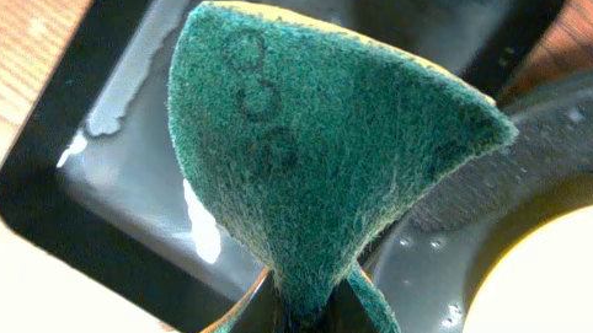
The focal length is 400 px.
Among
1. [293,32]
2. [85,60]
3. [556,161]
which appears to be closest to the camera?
[293,32]

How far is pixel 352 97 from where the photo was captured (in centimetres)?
6.7

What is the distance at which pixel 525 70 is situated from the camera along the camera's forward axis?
22.6cm

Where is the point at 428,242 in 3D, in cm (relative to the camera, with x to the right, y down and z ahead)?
(8.2, 4.7, 24.6)

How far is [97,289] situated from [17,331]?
0.066m

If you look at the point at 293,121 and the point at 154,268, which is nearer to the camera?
the point at 293,121

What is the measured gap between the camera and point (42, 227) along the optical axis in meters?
0.223

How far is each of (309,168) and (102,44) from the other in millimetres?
184

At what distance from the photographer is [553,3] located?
18.5 cm

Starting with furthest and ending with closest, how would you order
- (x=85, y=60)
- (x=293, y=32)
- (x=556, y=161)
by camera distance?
(x=556, y=161), (x=85, y=60), (x=293, y=32)

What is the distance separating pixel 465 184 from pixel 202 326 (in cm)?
17.6

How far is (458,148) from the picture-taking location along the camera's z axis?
72 millimetres

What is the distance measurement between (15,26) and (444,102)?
25.6cm

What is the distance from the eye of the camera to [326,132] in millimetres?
68

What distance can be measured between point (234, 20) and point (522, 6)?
20.5 cm

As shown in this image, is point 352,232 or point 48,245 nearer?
point 352,232

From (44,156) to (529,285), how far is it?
0.992 ft

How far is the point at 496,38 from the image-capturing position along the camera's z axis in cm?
21.7

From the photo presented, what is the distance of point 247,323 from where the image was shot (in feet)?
0.226

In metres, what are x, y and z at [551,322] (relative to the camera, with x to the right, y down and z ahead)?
(0.165, 0.101, 0.257)

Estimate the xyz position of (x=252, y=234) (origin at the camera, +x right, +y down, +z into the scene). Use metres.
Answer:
(-0.008, 0.013, 0.079)

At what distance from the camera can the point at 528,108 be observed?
0.224m

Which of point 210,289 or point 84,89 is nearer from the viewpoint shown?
point 84,89
